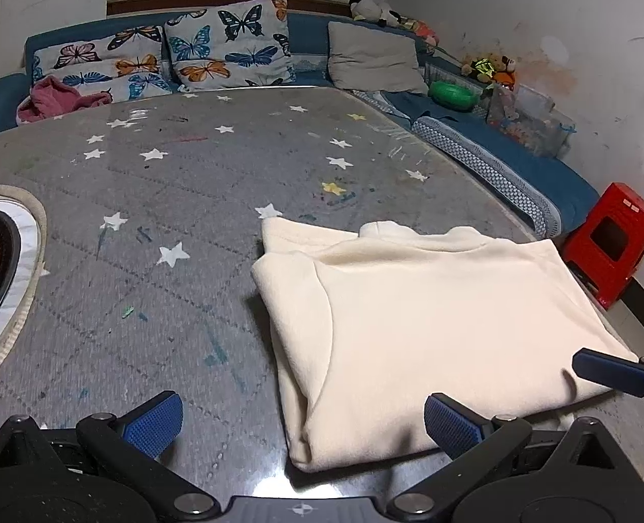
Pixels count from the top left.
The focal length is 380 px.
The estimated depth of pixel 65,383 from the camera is 16.0 centimetres.
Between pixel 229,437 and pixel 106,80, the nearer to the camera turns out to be pixel 229,437.
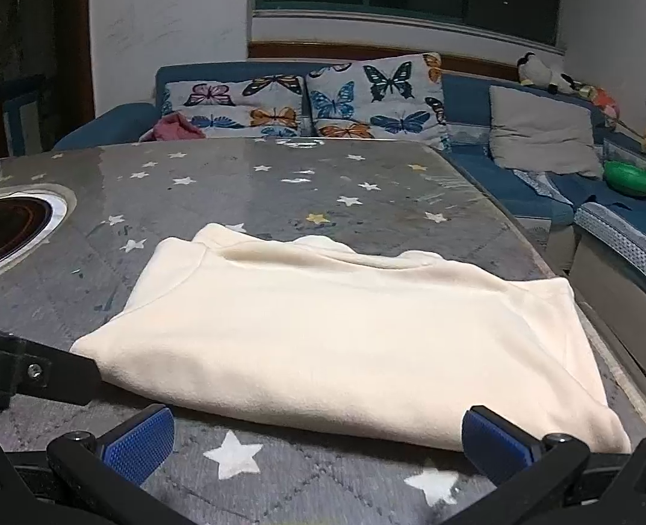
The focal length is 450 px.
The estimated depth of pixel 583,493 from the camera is 7.4 centimetres.
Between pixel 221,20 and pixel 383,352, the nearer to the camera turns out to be pixel 383,352.
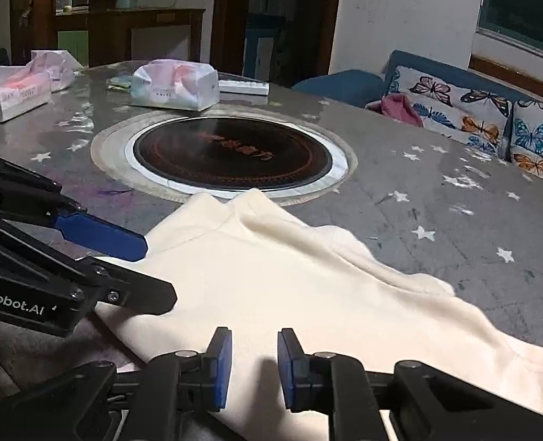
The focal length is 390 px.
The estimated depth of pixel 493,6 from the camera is 199.8 centimetres.
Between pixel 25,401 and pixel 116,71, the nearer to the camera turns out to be pixel 25,401.
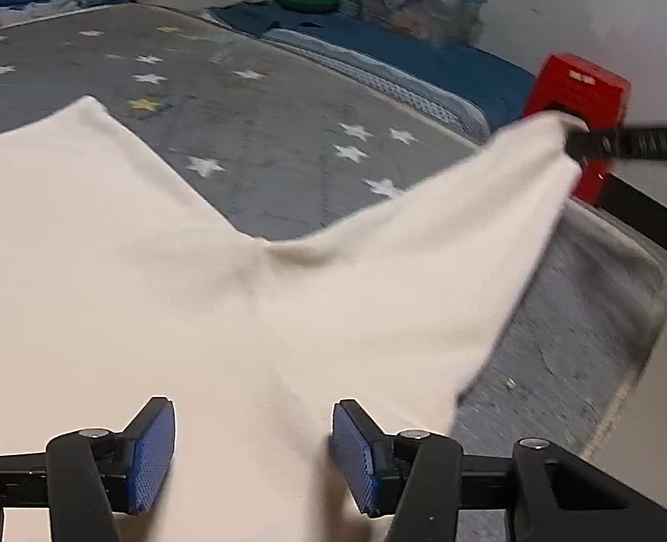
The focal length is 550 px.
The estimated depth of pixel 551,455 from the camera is 9.3 centimetres.
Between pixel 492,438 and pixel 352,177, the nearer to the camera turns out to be pixel 492,438.
